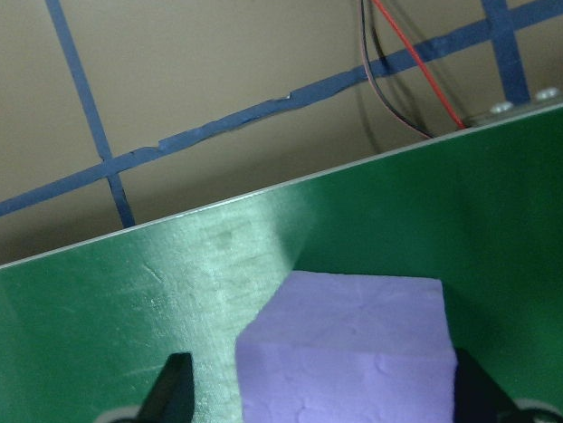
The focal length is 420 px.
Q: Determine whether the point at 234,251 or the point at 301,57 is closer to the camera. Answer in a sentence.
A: The point at 234,251 is closer.
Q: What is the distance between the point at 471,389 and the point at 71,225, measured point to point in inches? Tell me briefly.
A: 10.7 inches or so.
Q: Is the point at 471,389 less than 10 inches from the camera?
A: Yep.
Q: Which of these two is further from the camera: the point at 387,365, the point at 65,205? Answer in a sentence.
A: My answer is the point at 65,205.
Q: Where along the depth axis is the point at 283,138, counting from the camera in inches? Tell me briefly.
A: Somewhere near 9.4 inches.
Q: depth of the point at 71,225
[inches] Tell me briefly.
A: 11.7 inches.
